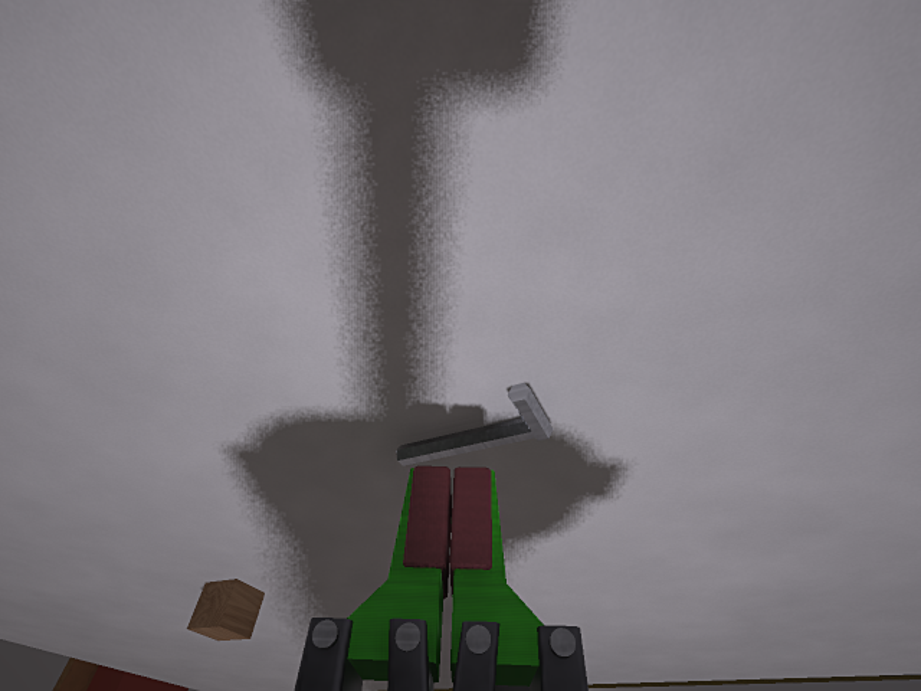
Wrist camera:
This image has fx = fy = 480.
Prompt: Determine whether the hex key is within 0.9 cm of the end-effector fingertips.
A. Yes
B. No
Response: B

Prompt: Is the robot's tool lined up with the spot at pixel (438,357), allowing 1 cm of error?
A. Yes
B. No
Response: B

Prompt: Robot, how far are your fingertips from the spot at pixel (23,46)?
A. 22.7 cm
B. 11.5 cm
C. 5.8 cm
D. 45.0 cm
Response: B

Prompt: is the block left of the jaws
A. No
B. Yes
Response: B

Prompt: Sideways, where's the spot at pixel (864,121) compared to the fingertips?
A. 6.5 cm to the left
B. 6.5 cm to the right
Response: B

